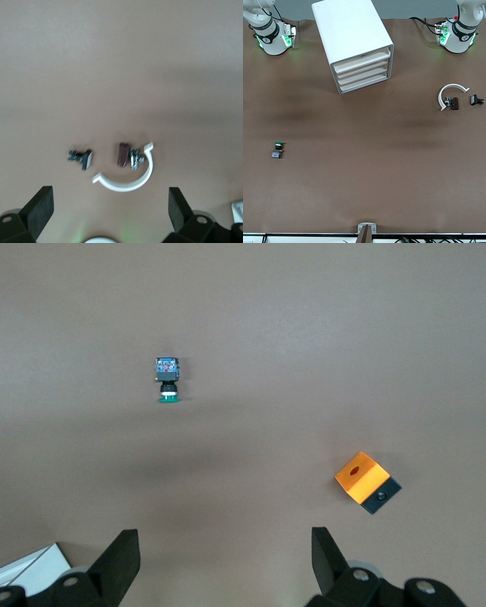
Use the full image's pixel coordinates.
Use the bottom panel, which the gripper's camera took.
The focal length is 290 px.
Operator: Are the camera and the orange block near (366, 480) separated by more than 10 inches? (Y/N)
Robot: Y
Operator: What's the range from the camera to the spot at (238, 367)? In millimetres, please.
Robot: About 527 millimetres
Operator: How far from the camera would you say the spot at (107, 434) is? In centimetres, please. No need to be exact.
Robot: About 56 centimetres
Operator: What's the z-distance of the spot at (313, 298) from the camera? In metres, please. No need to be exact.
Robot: About 0.50 metres
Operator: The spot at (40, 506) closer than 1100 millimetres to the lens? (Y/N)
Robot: Y
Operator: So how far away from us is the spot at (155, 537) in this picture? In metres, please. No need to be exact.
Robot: About 0.60 metres
